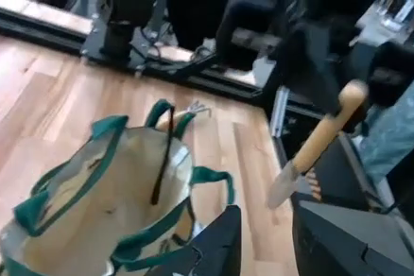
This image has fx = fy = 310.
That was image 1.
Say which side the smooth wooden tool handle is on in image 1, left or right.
right

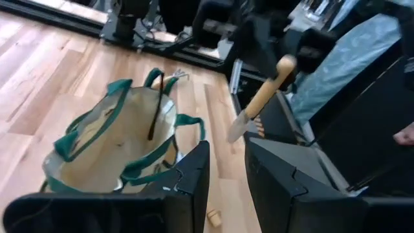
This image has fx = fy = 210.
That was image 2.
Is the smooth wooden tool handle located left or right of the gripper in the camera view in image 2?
right

